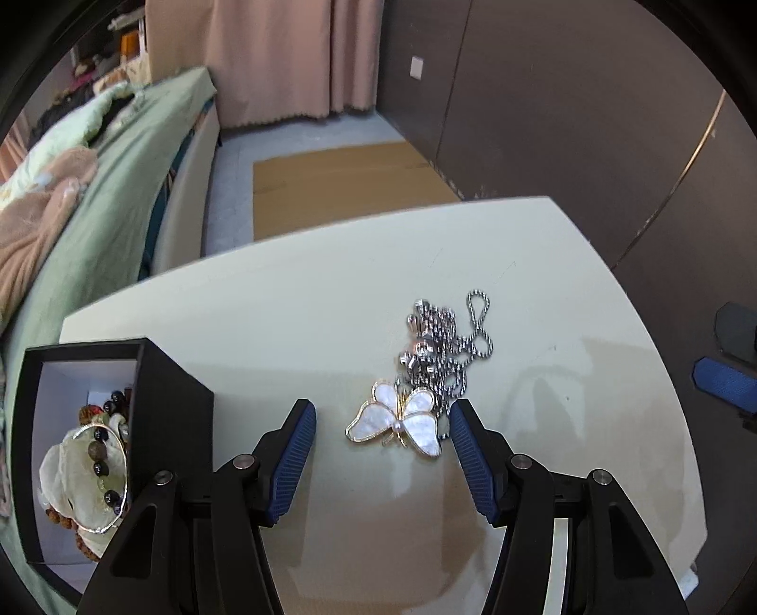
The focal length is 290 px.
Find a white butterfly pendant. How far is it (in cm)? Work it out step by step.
Pixel: (408, 415)
Endpoints: (360, 409), (436, 424)
Apparent size = sqrt((436 - 360)^2 + (424 - 409)^2) = 77 px
Actual size ≈ 3.4 cm
Distance = focal length * actual size / apparent size = 290 * 3.4 / 77 = 12.8 cm
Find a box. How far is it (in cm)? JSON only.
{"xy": [169, 404], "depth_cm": 8.1}
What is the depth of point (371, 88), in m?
1.065
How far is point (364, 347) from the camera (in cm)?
14.0
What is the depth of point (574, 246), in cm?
18.9
